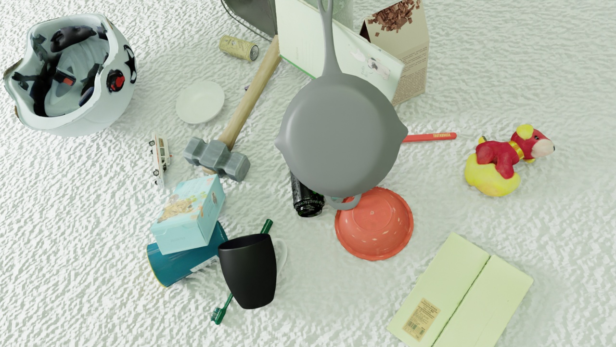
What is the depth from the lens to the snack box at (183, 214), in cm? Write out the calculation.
Edges: (187, 180), (187, 250)
Actual size parallel to the image plane ≈ 11.5 cm
Size in pixels = 250 - 180 = 70 px
Focal length ≈ 440 px
Distance = focal length * actual size / size in pixels = 440 * 11.5 / 70 = 72.3 cm
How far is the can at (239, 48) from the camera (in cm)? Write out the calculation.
Edges: (219, 42), (258, 54)
Actual size parallel to the image plane ≈ 8.8 cm
Size in pixels = sqrt((258 - 219)^2 + (54 - 42)^2) = 41 px
Distance = focal length * actual size / size in pixels = 440 * 8.8 / 41 = 94.4 cm
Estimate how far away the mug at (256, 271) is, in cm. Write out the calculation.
Edges: (253, 234), (253, 309)
Actual size parallel to the image plane ≈ 11.8 cm
Size in pixels = 309 - 234 = 75 px
Distance = focal length * actual size / size in pixels = 440 * 11.8 / 75 = 69.2 cm
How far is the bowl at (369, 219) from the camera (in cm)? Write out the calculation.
Edges: (334, 223), (413, 223)
Actual size parallel to the image plane ≈ 12.8 cm
Size in pixels = 413 - 334 = 79 px
Distance = focal length * actual size / size in pixels = 440 * 12.8 / 79 = 71.3 cm
